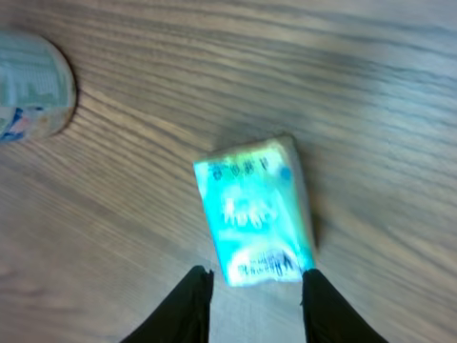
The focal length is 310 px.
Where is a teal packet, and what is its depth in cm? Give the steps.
Pixel: (250, 182)
Edge pixels: (242, 146), (273, 280)
Size in the image = sqrt((273 - 242)^2 + (280 - 146)^2) = 138 px
True size: about 7.1 cm
Distance from the camera = focal length * true size / size in the image = 310 * 7.1 / 138 = 15.9 cm
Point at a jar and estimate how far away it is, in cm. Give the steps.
Pixel: (17, 79)
Edge pixels: (19, 32), (19, 139)
Size in the image = 139 - 32 = 107 px
True size: about 5.9 cm
Distance from the camera = focal length * true size / size in the image = 310 * 5.9 / 107 = 17.1 cm
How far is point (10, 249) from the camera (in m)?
0.242
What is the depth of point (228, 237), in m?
0.160
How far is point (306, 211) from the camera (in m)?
0.167
